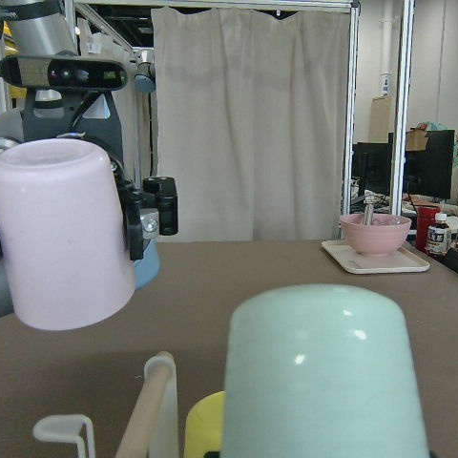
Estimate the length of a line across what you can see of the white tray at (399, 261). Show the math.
True span ≈ 25.2 cm
Edges: (330, 255), (428, 266)
Span in the image = sqrt((428 - 330)^2 + (266 - 255)^2) = 99 px
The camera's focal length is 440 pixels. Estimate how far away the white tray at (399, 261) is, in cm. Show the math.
Depth = focal length * true span / span in the image = 440 * 25.2 / 99 = 112.0 cm
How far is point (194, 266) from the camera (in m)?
1.118
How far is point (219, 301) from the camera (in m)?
0.885
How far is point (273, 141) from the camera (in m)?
1.926
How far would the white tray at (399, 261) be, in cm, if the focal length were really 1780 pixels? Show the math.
Depth = focal length * true span / span in the image = 1780 * 25.2 / 99 = 453.1 cm
